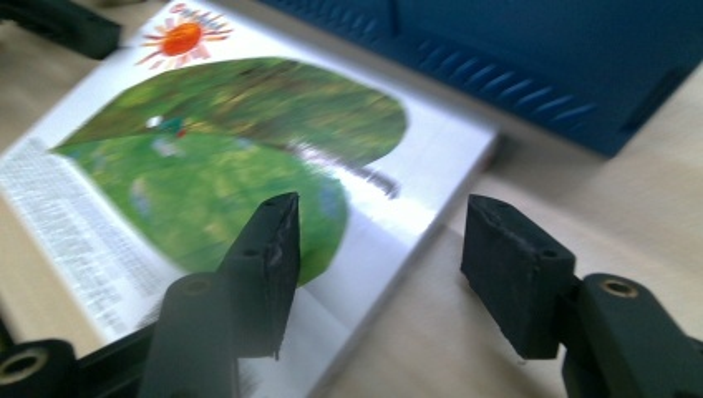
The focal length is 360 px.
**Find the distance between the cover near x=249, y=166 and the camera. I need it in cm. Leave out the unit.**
13.5

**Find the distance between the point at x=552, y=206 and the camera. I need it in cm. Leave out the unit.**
11.6

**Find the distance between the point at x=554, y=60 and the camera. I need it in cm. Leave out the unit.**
10.2

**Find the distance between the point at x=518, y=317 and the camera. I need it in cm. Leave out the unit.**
7.1

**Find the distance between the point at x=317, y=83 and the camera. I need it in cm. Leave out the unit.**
14.6

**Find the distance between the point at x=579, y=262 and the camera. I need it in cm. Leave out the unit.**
10.8

